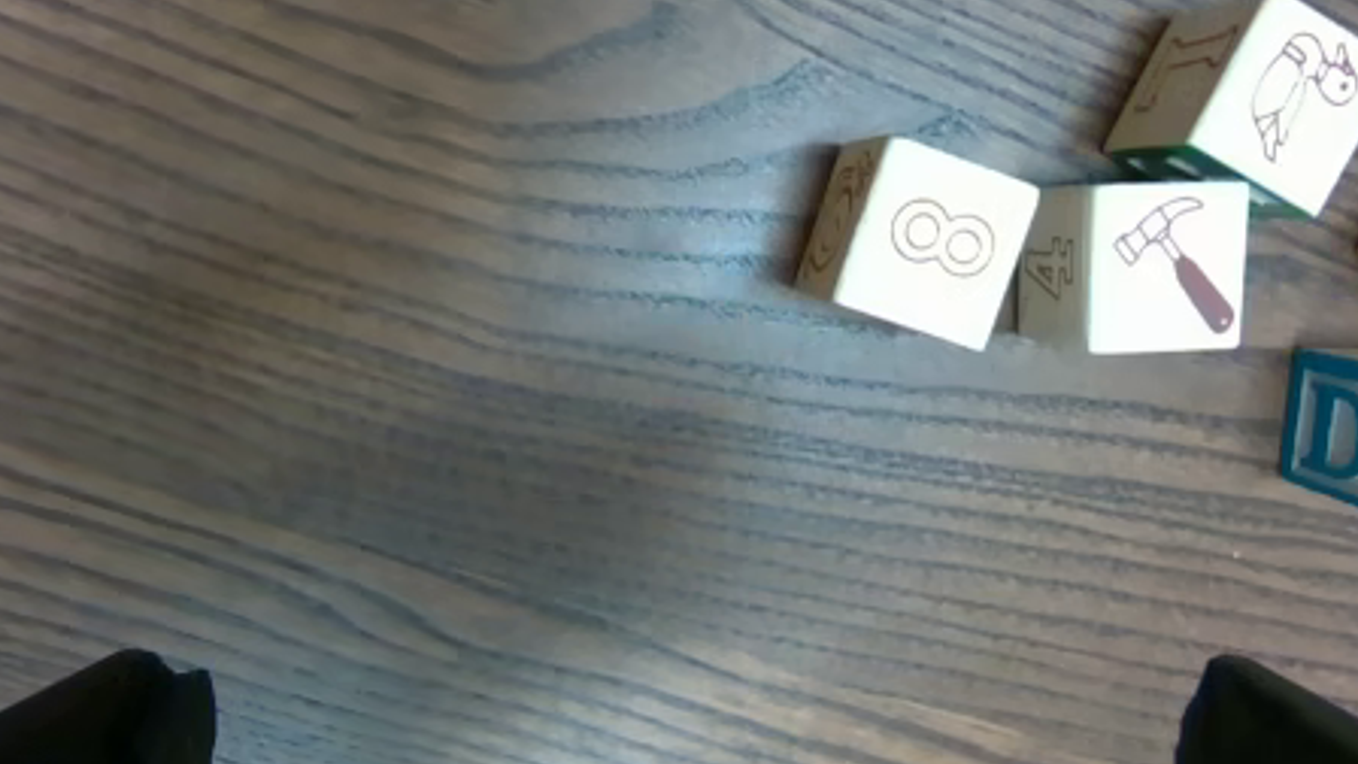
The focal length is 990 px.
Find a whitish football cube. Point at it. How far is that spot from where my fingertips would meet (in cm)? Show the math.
Where the fingertips would meet: pixel (645, 711), depth ≈ 9.5 cm
Whitish football cube: pixel (926, 213), depth ≈ 17.0 cm
Ahead = object depth - fingertip depth = 17.0 - 9.5 = 7.5 cm
Right of the fingertips ≈ 4.8 cm
Down from the fingertips ≈ -6.0 cm
Distance = sqrt(ahead^2 + right^2 + down^2) = sqrt(7.5^2 + 4.8^2 + (-6.0)^2) = 10.7 cm
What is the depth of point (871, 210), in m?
0.17
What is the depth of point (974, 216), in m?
0.17
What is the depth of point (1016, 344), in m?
0.21
